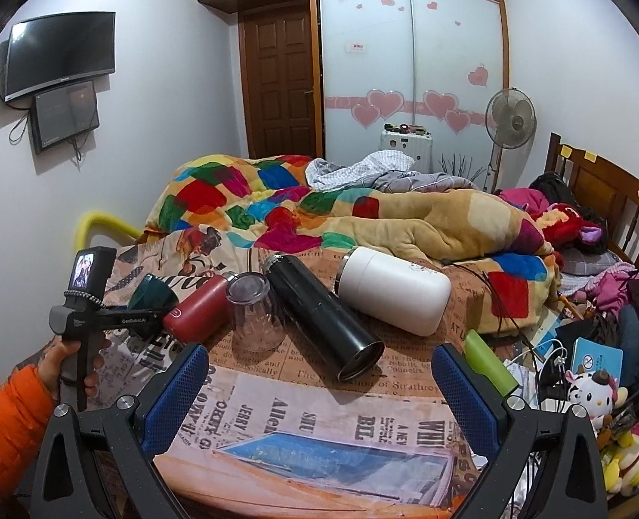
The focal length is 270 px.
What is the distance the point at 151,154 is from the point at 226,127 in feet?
3.811

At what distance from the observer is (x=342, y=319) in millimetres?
283

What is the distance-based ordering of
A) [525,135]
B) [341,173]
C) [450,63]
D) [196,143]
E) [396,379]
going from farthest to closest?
[196,143] > [450,63] > [525,135] > [341,173] > [396,379]

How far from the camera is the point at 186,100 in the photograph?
169.3cm

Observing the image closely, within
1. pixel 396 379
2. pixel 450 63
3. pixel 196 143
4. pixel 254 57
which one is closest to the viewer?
pixel 396 379

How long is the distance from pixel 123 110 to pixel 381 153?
1.534 m

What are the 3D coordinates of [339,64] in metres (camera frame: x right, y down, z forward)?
(0.160, -1.532, 1.671)

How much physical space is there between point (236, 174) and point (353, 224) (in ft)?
1.705

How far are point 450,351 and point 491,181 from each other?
2102mm

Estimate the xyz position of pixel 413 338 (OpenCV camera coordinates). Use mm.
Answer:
(123, 102, 323)

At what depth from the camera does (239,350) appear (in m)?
0.325

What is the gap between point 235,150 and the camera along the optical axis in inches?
106.23

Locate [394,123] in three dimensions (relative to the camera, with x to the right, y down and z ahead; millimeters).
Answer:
(594, -1085, 1866)

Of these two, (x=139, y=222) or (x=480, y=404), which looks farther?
(x=139, y=222)

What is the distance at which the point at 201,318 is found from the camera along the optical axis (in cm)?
31.2

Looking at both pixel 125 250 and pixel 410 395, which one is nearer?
pixel 410 395

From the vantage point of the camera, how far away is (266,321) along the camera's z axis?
1.005ft

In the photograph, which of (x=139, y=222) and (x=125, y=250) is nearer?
(x=125, y=250)

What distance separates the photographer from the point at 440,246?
61.7 centimetres

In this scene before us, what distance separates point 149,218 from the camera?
862 mm

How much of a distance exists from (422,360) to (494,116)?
1.675m

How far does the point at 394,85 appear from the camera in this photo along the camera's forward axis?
1689mm

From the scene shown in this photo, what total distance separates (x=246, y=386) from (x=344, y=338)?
0.440 ft
